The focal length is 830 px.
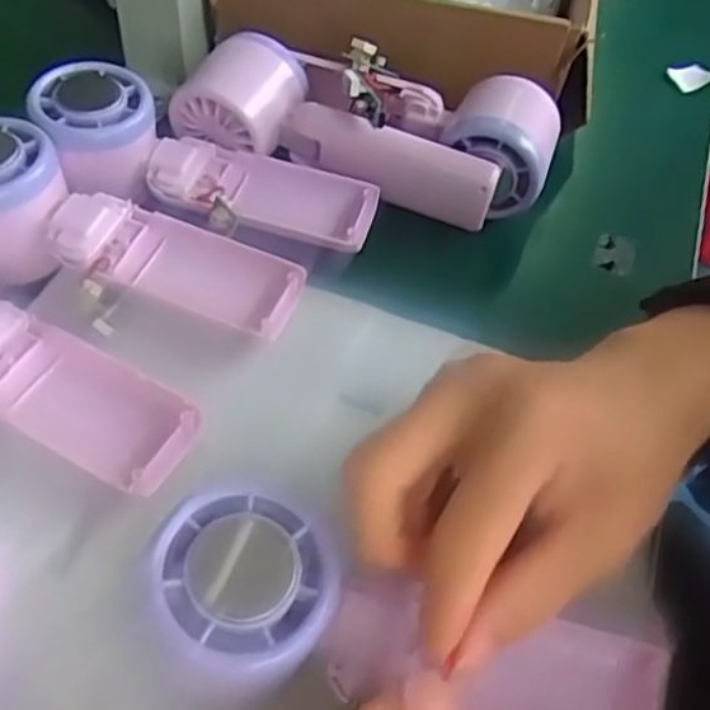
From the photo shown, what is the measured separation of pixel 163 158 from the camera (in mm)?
386

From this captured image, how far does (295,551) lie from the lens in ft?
0.808

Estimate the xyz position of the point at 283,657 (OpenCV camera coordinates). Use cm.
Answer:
(-1.9, 8.3, 23.3)

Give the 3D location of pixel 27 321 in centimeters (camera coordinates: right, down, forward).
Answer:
(-13.1, -1.3, 33.3)

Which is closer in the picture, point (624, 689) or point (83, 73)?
point (624, 689)

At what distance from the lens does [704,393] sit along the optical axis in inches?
10.73

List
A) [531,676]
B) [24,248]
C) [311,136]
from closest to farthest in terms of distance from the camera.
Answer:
[531,676], [24,248], [311,136]

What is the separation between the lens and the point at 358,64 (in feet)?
1.333

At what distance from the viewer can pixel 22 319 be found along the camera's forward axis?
1.091 ft

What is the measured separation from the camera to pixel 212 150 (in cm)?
40.2

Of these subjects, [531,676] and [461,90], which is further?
[461,90]

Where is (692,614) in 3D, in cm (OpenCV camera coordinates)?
(14.8, 11.3, 36.6)

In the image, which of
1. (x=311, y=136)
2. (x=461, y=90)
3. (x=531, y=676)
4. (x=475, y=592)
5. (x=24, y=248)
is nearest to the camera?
(x=475, y=592)

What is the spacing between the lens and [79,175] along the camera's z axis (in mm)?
376

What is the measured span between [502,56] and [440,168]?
91mm

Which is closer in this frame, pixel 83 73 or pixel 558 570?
pixel 558 570

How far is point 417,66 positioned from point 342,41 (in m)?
0.044

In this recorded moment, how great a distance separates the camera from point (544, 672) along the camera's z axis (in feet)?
0.865

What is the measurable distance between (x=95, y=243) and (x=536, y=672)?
0.783 ft

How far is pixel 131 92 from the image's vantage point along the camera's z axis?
0.381 m

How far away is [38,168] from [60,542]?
15.8 cm

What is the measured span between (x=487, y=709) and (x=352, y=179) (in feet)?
0.802
